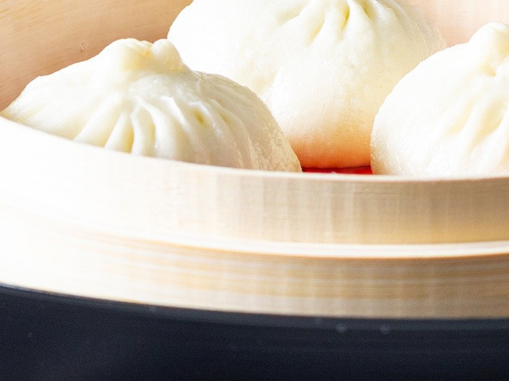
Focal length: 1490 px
| the white dumpling at (156, 108) z distance from camera | 46.0cm |
| the point at (496, 252)–the white dumpling at (156, 108) distance | 11.4cm |
| dist the point at (437, 162) to the point at (430, 201) | 5.9cm |
| the point at (168, 183) distance from lens | 42.3cm |
| distance camera to the point at (496, 252) | 41.5cm |
| measured depth of the point at (437, 162) | 47.3cm |
